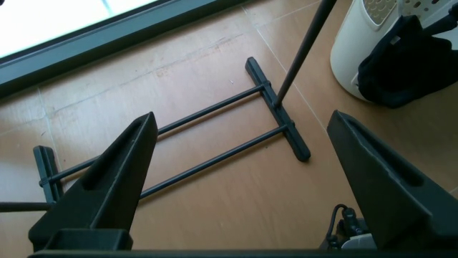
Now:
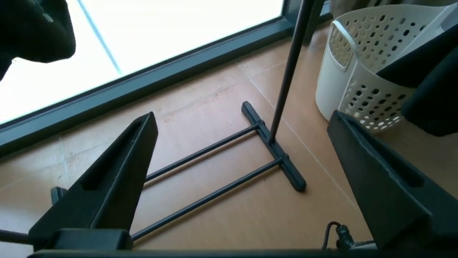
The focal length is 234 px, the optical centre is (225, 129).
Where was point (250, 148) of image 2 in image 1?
[253, 112]
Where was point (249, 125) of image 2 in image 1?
[253, 86]
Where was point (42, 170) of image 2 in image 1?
[22, 126]
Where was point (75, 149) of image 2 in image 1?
[57, 103]
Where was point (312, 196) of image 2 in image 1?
[316, 167]
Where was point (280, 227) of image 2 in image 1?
[279, 198]
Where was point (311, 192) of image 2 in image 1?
[315, 163]
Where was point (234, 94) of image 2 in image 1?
[237, 47]
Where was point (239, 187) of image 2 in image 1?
[238, 154]
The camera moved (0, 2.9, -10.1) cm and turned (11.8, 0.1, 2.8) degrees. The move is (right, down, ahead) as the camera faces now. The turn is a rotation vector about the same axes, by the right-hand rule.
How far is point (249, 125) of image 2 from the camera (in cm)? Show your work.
Match in image 1: (253, 86)
Lens distortion: small
Without the rotation = (253, 86) rotated by (-11.8, -0.1, -2.8) degrees = (251, 133)
Parallax in y = 133 - 125 = 8 px, too small to triangulate
Depth ≈ 96.2 cm
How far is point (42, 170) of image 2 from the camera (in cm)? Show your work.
Match in image 1: (22, 126)
Lens distortion: small
Without the rotation = (22, 126) rotated by (-11.8, -0.1, -2.8) degrees = (18, 185)
Parallax in x = 18 - 42 = -24 px
Pixels from centre = 18 - 225 = -207 px
Depth = (focal length * move right - pixels from centre * move ahead) / parallax = (234 * 0 - (-207) * (-10.1)) / (-24) = (0 - 2090.7) / (-24) = -2090.7 / (-24) = 87.1 cm
